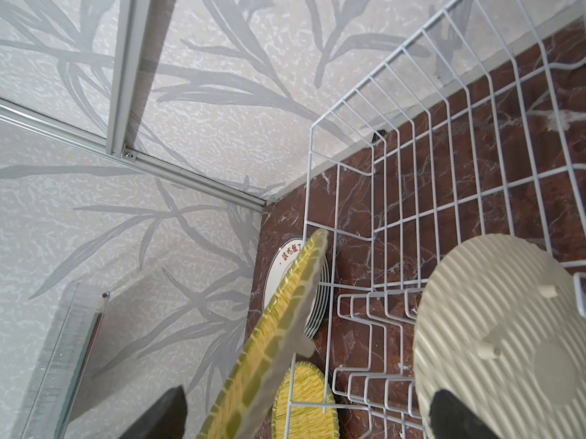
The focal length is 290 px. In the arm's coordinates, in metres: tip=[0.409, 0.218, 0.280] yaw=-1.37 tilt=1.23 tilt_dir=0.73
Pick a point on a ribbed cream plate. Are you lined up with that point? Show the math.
Ribbed cream plate: at (507, 346)
Spot straight below the gripper: (505, 401)
Error right in the picture ≈ 0.007 m
Error up in the picture ≈ 0.028 m
Picture right, in the arm's axes = (cos(yaw), sin(yaw)) = (cos(-1.37), sin(-1.37)) = (0.199, -0.980)
Picture up, in the arm's axes = (-sin(yaw), cos(yaw)) = (0.980, 0.199)
Move = error right × picture right + error up × picture up = 0.007 × (0.199, -0.980) + 0.028 × (0.980, 0.199) = (0.029, -0.001) m
New position = tip + move = (0.409, 0.218) + (0.029, -0.001) = (0.438, 0.217) m
Length of the move = √(0.029² + (-0.001)²) = 0.029 m
Lined up (within 0.02 m)? 0.029 ≥ 0.02, so no
